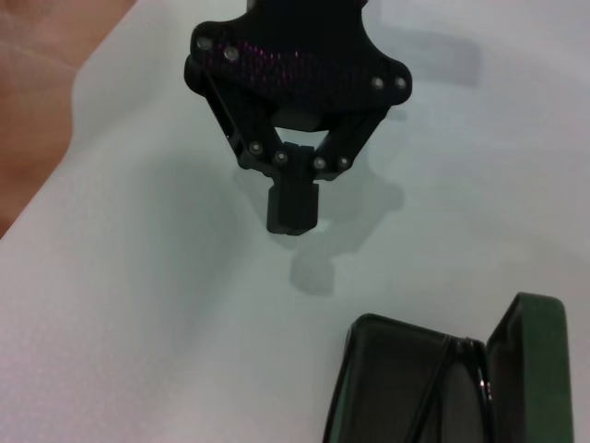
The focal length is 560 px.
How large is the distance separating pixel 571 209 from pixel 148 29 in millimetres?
288

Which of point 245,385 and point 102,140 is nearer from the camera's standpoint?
point 245,385

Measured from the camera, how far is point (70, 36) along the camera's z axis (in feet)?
1.09

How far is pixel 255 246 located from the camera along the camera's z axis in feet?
0.97

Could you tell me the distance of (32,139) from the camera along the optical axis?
0.29m

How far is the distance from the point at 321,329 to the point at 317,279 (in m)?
0.03

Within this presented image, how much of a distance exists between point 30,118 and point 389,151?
8.04 inches

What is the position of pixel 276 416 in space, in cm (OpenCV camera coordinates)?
(-1.1, 8.9, 25.7)

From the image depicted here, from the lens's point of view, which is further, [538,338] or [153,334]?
[153,334]

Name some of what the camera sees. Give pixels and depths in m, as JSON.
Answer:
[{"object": "case", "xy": [387, 388], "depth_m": 0.261}]

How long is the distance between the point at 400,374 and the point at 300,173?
0.404 ft

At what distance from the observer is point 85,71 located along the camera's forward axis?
0.32 metres

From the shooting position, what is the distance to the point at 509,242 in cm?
33.6

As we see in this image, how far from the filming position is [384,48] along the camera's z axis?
38.7 cm

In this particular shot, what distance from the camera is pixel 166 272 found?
276 millimetres

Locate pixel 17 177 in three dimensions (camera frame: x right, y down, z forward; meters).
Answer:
(-0.142, -0.023, 0.282)

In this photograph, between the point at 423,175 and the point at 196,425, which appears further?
the point at 423,175

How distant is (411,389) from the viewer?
264mm
